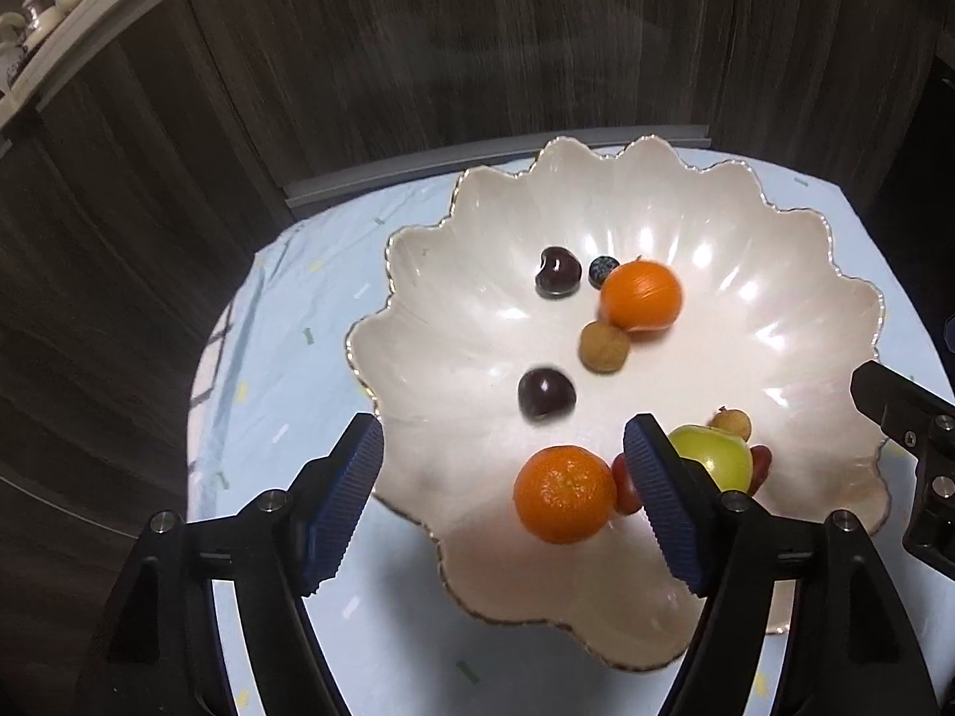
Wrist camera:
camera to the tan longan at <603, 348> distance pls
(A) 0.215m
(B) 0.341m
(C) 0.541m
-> (A) 0.215m
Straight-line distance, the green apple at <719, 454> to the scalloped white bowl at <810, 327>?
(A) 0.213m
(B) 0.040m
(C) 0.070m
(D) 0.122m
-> (D) 0.122m
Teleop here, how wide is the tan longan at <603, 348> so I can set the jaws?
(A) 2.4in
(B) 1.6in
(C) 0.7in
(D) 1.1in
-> (D) 1.1in
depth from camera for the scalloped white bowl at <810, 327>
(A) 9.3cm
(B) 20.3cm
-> (B) 20.3cm
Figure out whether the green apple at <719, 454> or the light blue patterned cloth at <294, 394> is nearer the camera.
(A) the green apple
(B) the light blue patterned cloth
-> (A) the green apple
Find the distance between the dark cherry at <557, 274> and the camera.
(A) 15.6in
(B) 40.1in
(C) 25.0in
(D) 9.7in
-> (D) 9.7in
